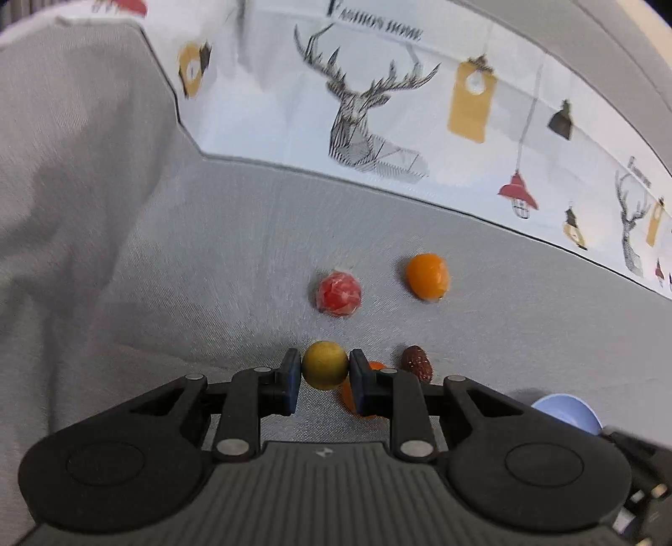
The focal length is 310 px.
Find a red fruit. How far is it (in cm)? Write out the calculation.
Location: (338, 292)
Edges: (316, 293), (361, 293)
Size in pixels = 361 - 316 = 45 px
Physical size ≈ 3.2 cm
Distance from the camera = focal length * physical size / size in pixels = 310 * 3.2 / 45 = 22.0 cm
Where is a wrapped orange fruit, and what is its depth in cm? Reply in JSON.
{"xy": [427, 275], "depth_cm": 24.6}
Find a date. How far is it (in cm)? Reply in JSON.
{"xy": [417, 363], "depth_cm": 21.2}
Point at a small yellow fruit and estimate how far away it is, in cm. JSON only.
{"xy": [324, 365], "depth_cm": 13.7}
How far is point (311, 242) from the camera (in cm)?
26.4
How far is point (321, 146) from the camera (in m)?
0.330
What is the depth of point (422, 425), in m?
0.070
